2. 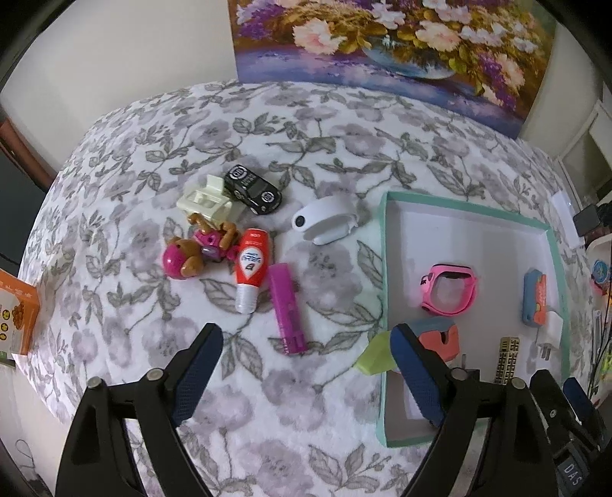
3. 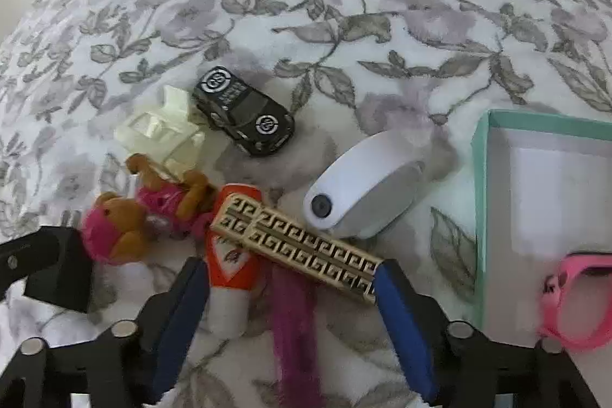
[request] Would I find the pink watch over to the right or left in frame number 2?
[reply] right
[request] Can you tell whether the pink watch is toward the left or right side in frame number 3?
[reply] right
